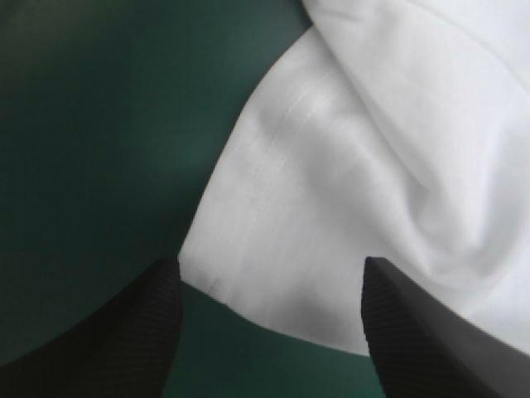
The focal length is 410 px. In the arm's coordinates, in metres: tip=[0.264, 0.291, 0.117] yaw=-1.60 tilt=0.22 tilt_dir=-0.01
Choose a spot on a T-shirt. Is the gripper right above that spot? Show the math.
T-shirt: at (331, 208)
Going straight down, the gripper lands at: (267, 258)
Error right in the image ≈ 0.021 m
Error up in the image ≈ 0.020 m
Image right, in the arm's axes = (cos(yaw), sin(yaw)) = (cos(-1.60), sin(-1.60)) = (-0.029, -1.000)
Image up, in the arm's axes = (-sin(yaw), cos(yaw)) = (1.000, -0.029)
Move = error right * image right + error up * image up = 0.021 * (-0.029, -1.000) + 0.020 * (1.000, -0.029) = (0.019, -0.022) m
New position = tip + move = (0.264, 0.291) + (0.019, -0.022) = (0.283, 0.269) m
Distance to move = sqrt(0.019^2 + (-0.022)^2) = 0.029 m
Lined up (within 0.02 m)? 0.029 >= 0.02, so no
